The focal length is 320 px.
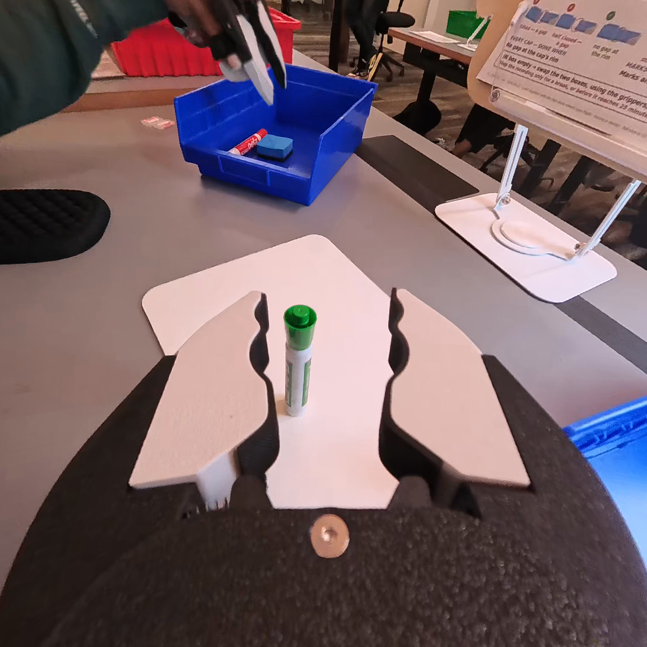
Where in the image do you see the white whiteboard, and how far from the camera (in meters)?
(238, 283), 0.353 meters

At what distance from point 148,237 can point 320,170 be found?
23.9 cm

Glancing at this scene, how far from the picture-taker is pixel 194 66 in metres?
0.703

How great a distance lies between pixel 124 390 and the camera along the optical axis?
267 mm

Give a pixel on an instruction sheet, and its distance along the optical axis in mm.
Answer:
(606, 58), 290 mm

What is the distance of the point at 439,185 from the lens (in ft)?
1.782

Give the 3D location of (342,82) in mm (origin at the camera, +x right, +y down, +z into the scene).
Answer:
(35, -443, 561)

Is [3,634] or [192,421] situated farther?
[192,421]

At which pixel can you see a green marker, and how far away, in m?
(299, 357), 0.196 m

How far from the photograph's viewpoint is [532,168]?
5.810 feet

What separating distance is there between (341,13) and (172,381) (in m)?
3.801

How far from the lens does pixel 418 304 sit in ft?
0.375

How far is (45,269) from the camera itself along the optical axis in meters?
0.344

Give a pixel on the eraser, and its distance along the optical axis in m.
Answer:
[275,148], 0.525 m

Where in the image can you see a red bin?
(195,53)

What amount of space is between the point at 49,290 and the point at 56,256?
50mm

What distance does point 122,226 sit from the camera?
400 millimetres

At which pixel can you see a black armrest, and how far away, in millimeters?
[25,221], 359 millimeters

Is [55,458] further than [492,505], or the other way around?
[55,458]

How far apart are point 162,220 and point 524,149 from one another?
271.6 centimetres

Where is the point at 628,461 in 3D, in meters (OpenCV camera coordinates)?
(0.251, 0.111, 0.261)

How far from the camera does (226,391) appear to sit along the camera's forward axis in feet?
0.267
